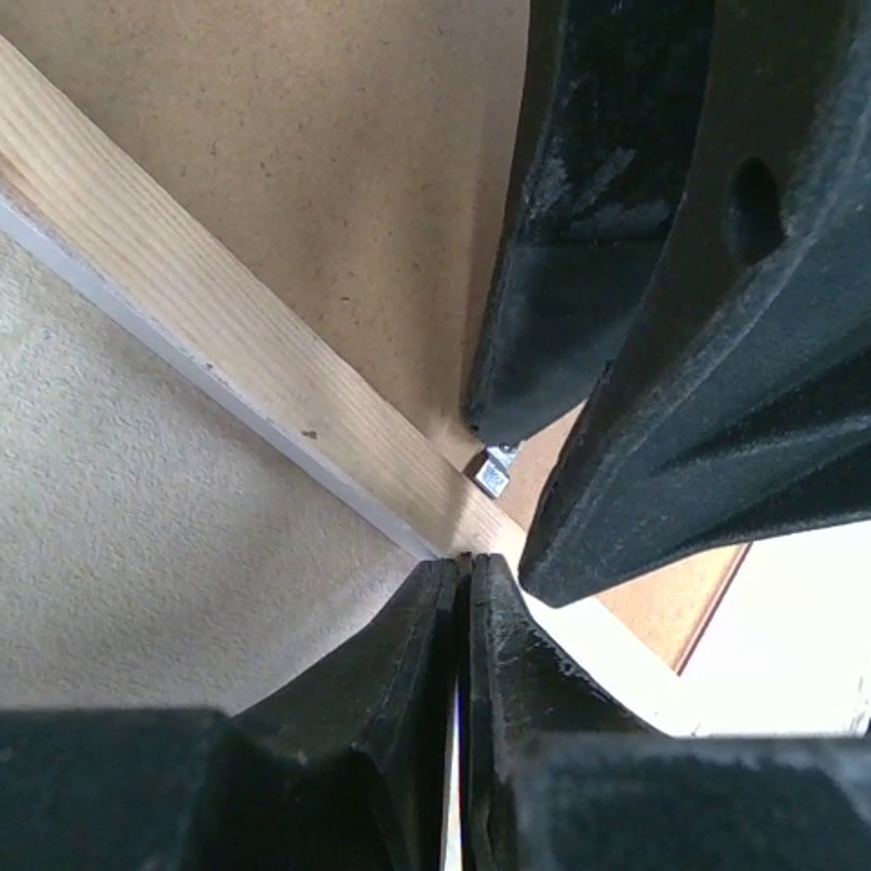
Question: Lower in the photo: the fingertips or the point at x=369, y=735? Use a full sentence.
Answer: In the photo, the point at x=369, y=735 appears lower than the fingertips.

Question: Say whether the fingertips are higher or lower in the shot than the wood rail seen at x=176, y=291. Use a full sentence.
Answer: The fingertips are lower in the shot.

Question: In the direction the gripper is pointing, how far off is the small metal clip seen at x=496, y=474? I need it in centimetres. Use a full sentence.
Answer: Projected onto the approach axis, the distance from the fingertips to the small metal clip seen at x=496, y=474 comes to 2 cm.

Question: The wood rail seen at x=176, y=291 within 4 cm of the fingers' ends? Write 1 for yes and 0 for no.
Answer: 0

